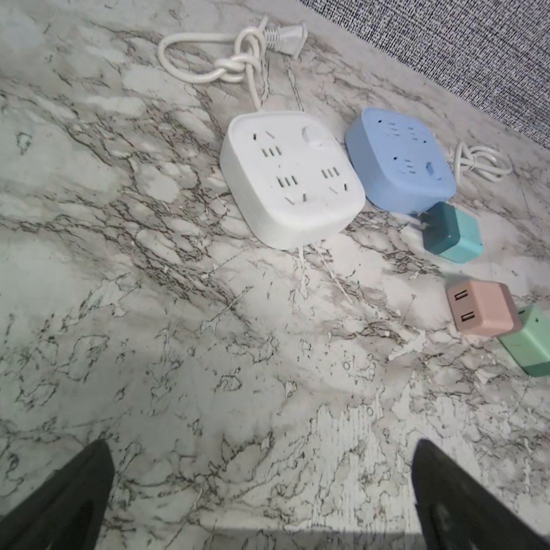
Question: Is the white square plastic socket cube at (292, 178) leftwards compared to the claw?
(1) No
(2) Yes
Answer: 1

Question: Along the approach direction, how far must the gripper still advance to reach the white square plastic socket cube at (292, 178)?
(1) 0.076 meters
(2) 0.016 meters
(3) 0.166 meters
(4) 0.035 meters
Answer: 3

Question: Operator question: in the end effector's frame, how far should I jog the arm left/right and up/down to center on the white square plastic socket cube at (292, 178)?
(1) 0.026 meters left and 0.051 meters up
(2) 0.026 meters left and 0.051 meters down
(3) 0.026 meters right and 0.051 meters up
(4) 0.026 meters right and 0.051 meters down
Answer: 3

